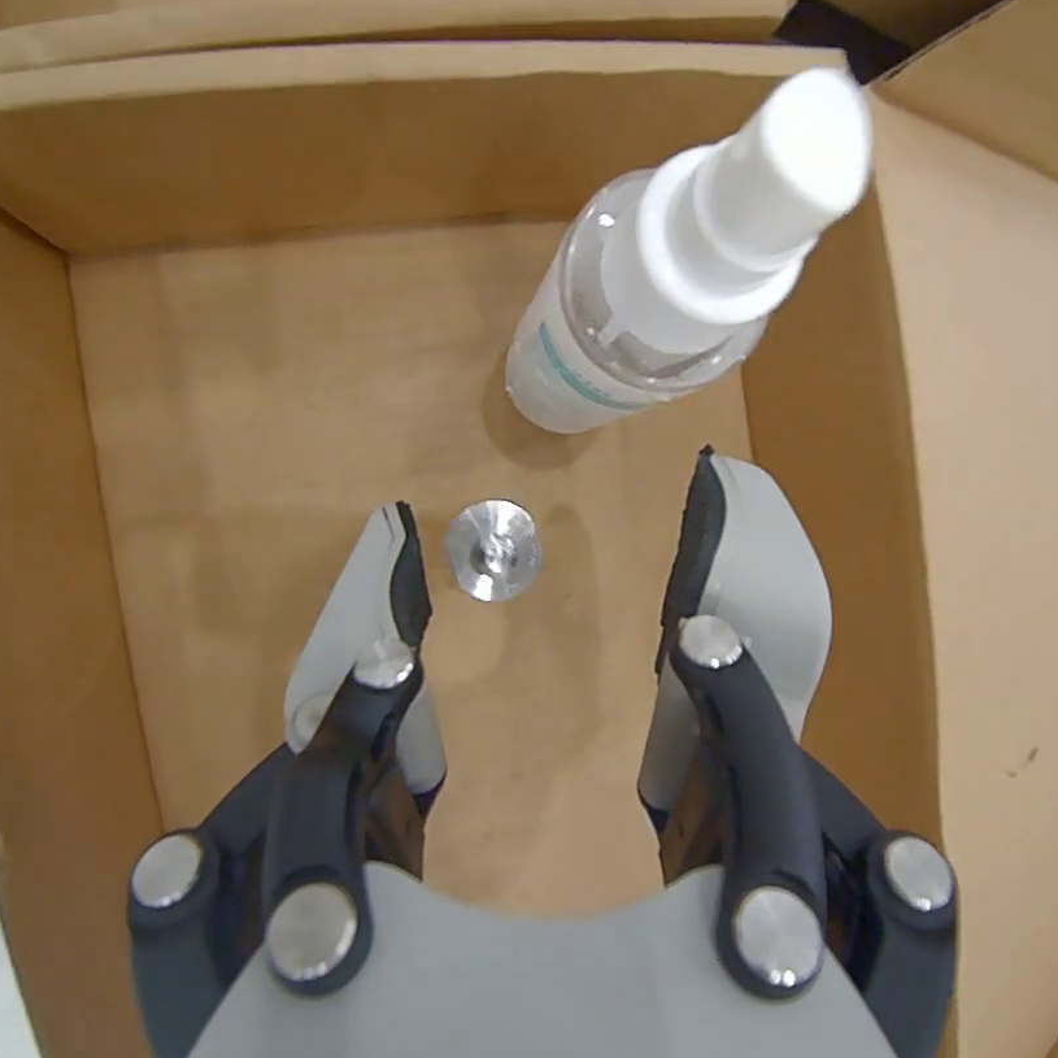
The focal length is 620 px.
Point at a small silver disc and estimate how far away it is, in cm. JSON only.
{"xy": [492, 551], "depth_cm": 19.9}
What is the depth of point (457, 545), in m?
0.196
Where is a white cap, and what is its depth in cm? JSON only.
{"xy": [660, 299], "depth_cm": 9.2}
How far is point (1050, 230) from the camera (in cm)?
21.2
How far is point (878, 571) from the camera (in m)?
0.171
